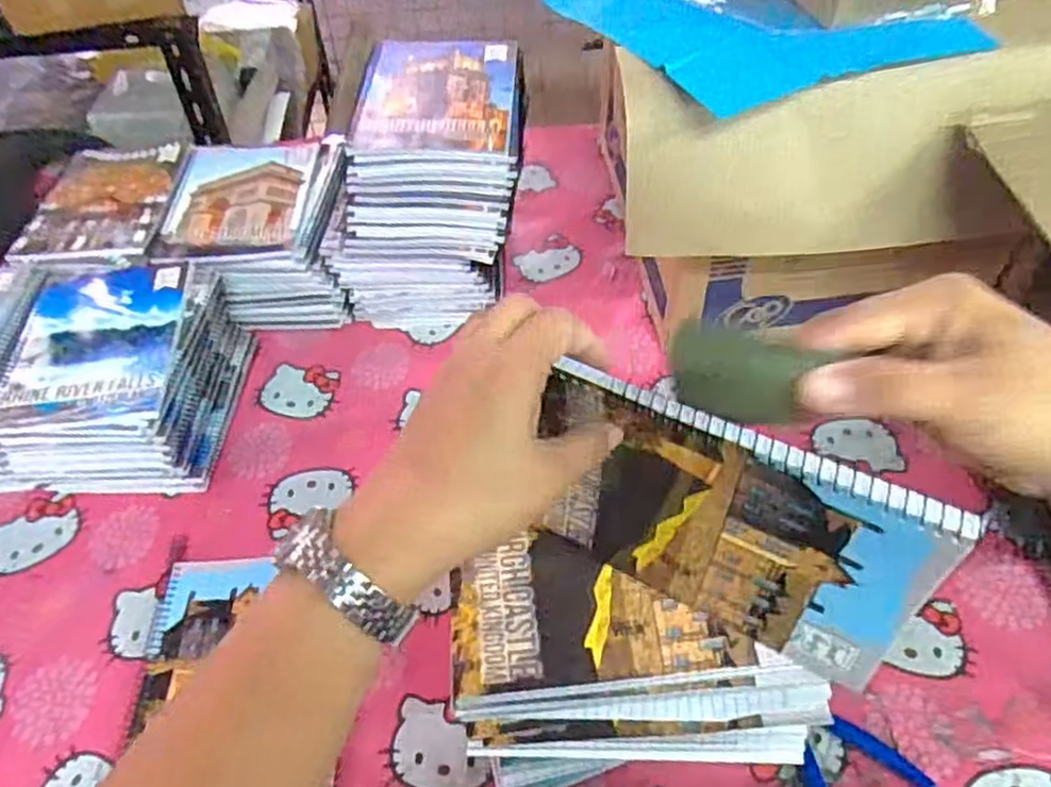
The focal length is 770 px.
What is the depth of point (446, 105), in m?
0.74
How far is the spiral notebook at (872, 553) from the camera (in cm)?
36.0
